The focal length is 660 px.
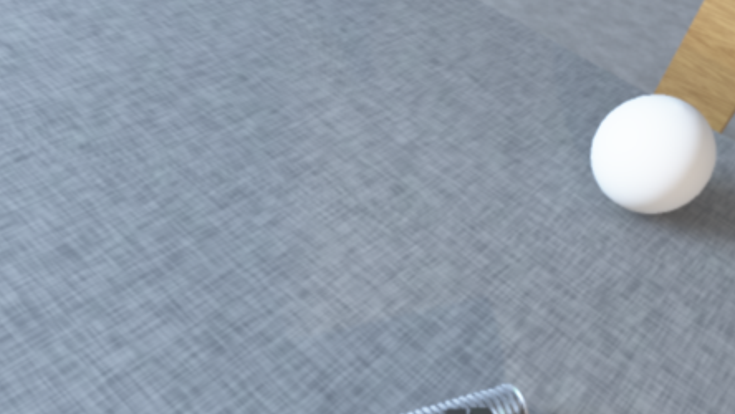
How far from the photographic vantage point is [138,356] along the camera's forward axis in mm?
259

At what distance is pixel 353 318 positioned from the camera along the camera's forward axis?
28.9cm

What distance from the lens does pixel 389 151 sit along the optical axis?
38.3cm

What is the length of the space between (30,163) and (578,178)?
29.8cm

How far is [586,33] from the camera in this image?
6.861 ft

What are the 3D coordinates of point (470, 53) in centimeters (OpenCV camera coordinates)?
(7.7, -11.3, 48.7)

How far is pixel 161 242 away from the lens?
304 millimetres

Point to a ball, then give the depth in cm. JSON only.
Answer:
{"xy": [653, 154], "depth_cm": 33.5}

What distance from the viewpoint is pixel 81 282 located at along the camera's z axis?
0.922ft

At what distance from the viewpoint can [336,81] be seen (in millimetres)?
427

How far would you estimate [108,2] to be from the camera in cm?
45.0

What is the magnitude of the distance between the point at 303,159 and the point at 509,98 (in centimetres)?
16.5

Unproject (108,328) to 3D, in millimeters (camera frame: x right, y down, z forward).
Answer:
(-102, 48, 266)
